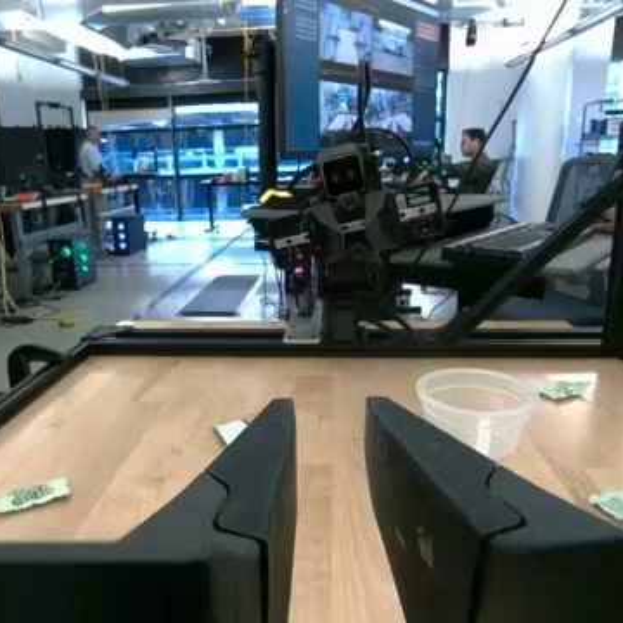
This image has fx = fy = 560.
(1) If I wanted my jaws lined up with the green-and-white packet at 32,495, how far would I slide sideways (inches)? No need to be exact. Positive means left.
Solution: +8
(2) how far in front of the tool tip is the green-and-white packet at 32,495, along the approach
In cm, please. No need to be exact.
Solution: 28
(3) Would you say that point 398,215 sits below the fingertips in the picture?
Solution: no
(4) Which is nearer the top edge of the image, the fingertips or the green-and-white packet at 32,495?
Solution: the fingertips
